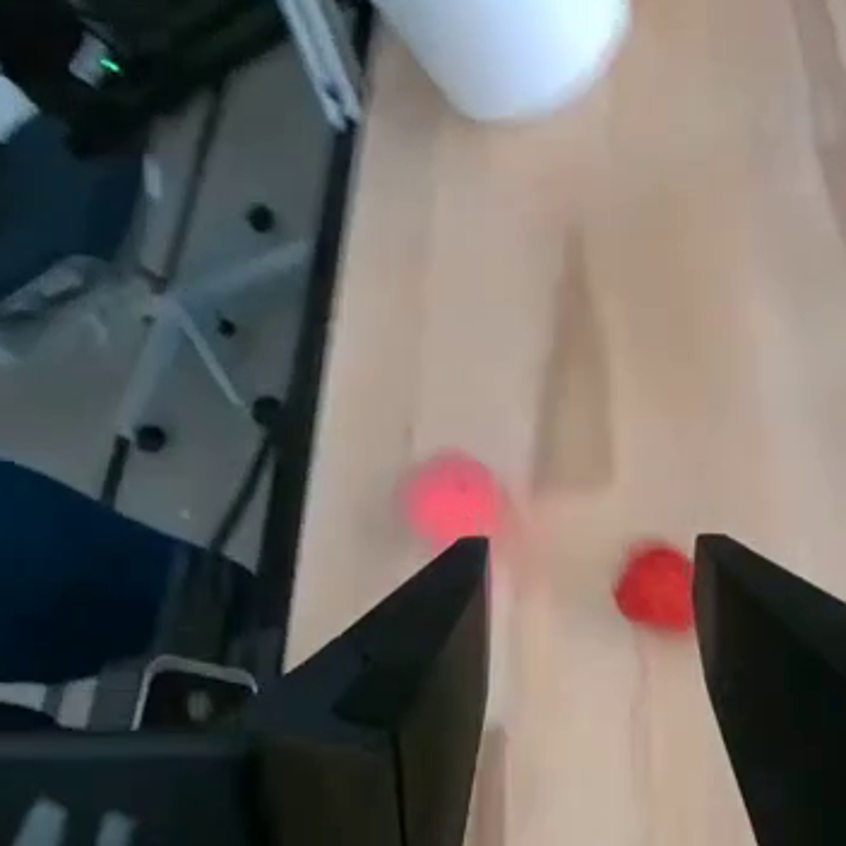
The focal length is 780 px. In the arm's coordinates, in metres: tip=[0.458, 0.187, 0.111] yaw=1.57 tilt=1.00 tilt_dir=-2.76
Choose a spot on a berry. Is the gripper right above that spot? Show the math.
Berry: pixel (654, 585)
Spot straight below the gripper: (804, 710)
Gap right in the image ≈ -0.029 m
Gap up in the image ≈ 0.032 m
Image right, in the arm's axes = (cos(yaw), sin(yaw)) = (cos(1.57), sin(1.57)) = (0.001, 1.000)
Image up, in the arm's axes = (-sin(yaw), cos(yaw)) = (-1.000, 0.001)
Move = gap right * image right + gap up * image up = -0.029 * (0.001, 1.000) + 0.032 * (-1.000, 0.001) = (-0.032, -0.029) m
Target = tip + move = (0.458, 0.187) + (-0.032, -0.029) = (0.426, 0.158) m
Distance to move = sqrt((-0.032)^2 + (-0.029)^2) = 0.043 m
Lined up (within 0.02 m)? 0.043 >= 0.02, so no
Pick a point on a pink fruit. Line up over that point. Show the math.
Pink fruit: pixel (455, 501)
Spot straight below the gripper: (804, 710)
Gap right in the image ≈ -0.093 m
Gap up in the image ≈ 0.070 m
Image right, in the arm's axes = (cos(yaw), sin(yaw)) = (cos(1.57), sin(1.57)) = (0.001, 1.000)
Image up, in the arm's axes = (-sin(yaw), cos(yaw)) = (-1.000, 0.001)
Move = gap right * image right + gap up * image up = -0.093 * (0.001, 1.000) + 0.070 * (-1.000, 0.001) = (-0.070, -0.093) m
Target = tip + move = (0.458, 0.187) + (-0.070, -0.093) = (0.388, 0.094) m
Distance to move = sqrt((-0.070)^2 + (-0.093)^2) = 0.116 m
Lined up before the move (within 0.02 m)? 0.116 >= 0.02, so no
